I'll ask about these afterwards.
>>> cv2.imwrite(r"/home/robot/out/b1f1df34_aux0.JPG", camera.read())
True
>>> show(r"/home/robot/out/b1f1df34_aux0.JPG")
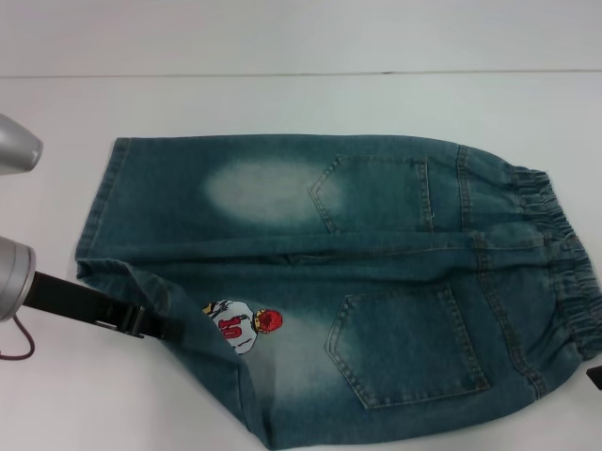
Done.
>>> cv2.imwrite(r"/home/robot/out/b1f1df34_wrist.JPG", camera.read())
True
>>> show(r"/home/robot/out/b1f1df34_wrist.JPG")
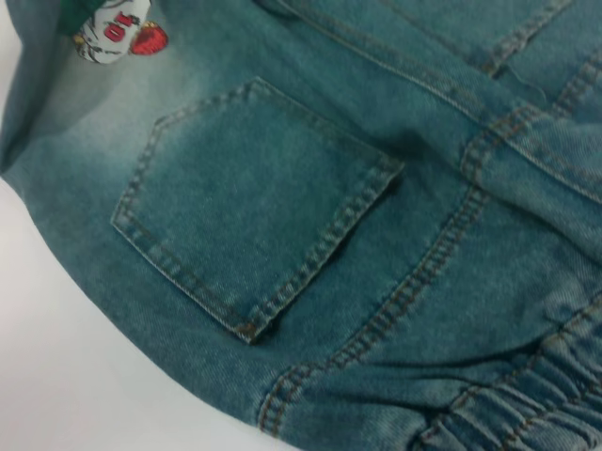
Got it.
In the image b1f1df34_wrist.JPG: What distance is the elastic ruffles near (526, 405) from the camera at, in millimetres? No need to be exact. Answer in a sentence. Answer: The elastic ruffles near (526, 405) lies at roughly 220 mm from the camera.
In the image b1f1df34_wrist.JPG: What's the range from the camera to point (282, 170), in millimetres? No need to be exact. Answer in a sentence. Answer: Seen from the camera, point (282, 170) lies at a depth of 301 mm.
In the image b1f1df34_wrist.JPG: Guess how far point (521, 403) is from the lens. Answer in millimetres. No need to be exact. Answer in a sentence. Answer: The depth of point (521, 403) is 221 mm.
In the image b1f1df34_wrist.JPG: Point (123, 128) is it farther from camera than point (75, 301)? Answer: Yep
